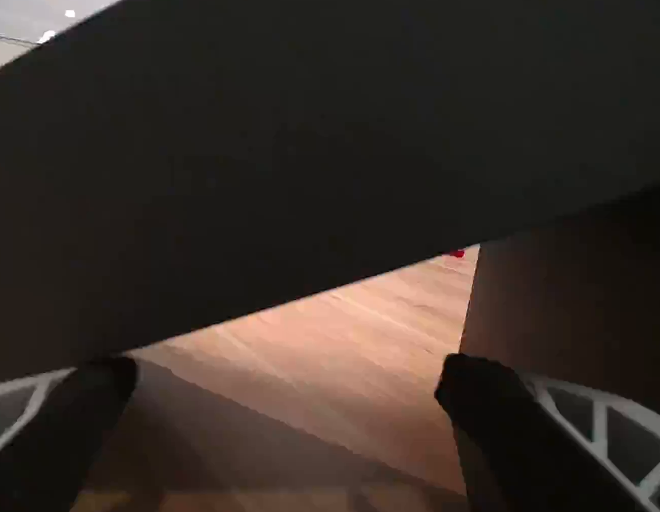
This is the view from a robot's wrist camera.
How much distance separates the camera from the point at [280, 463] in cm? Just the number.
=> 22.9
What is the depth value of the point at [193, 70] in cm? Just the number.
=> 9.5
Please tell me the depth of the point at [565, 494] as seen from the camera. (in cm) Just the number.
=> 7.6
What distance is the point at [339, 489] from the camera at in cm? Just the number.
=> 21.8
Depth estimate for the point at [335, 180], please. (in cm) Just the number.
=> 9.2
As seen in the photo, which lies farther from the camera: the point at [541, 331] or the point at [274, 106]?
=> point at [541, 331]
